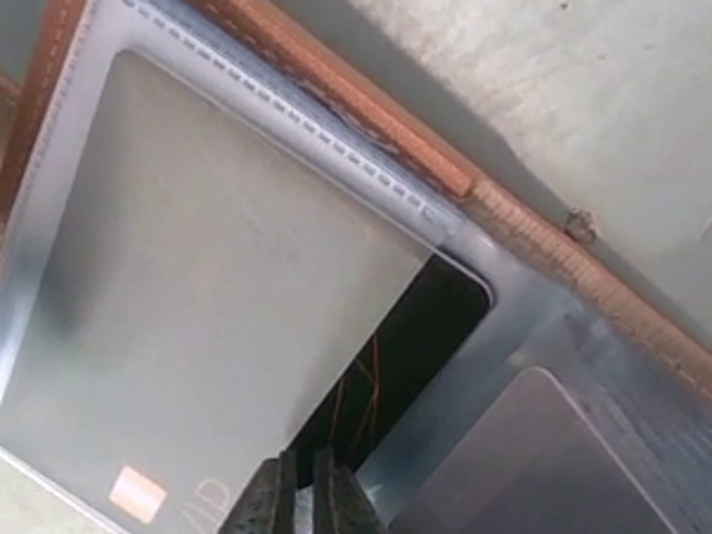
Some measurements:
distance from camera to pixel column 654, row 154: 11 cm
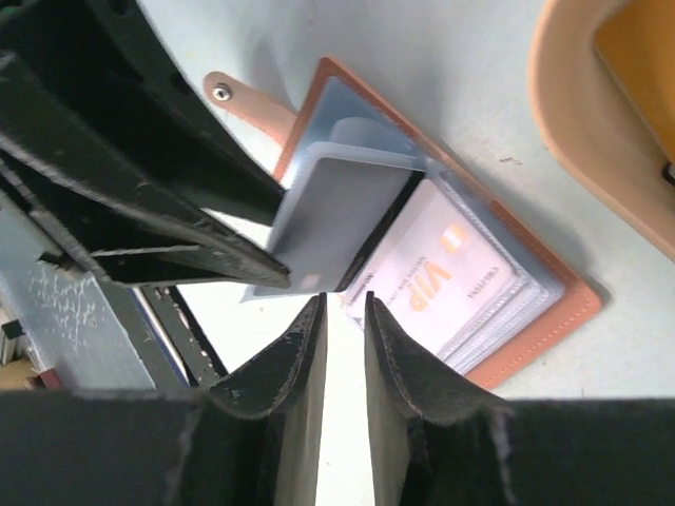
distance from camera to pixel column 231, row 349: 36 cm
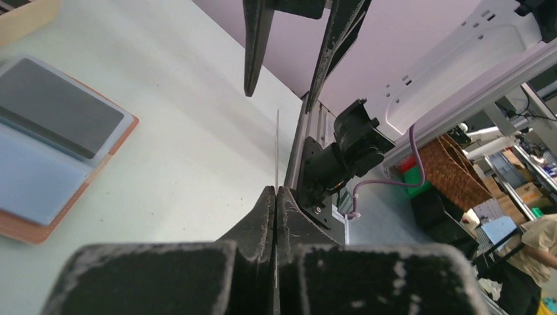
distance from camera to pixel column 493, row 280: 198 cm
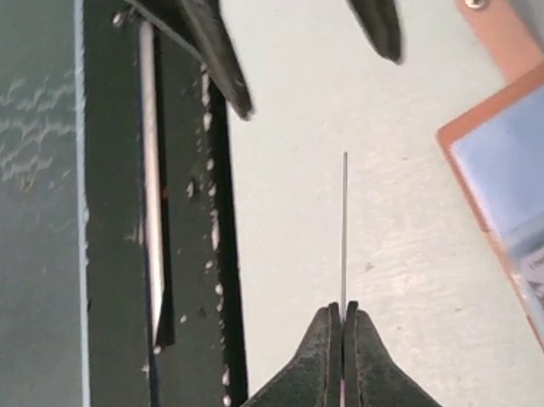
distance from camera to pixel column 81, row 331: 45 cm
